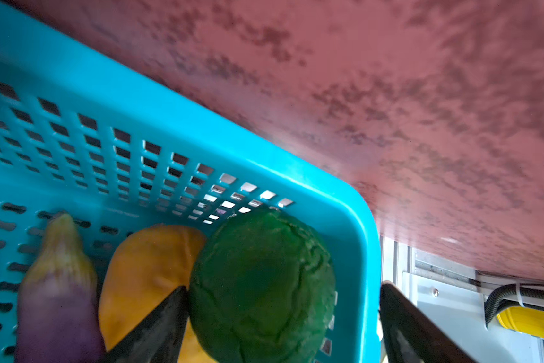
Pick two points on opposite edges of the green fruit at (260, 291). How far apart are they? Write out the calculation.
Physical span: about 6.0 cm
Edge pixels: (190, 291), (334, 291)
Span in pixels = 334 - 190 = 144 px
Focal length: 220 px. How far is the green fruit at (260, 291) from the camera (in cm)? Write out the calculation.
Depth = focal length * physical span / span in pixels = 220 * 6.0 / 144 = 9.2 cm
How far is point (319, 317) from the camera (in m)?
0.08
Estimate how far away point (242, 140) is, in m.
0.08
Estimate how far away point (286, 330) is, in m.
0.08
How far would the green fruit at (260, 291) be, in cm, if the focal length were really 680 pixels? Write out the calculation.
Depth = focal length * physical span / span in pixels = 680 * 6.0 / 144 = 28.3 cm
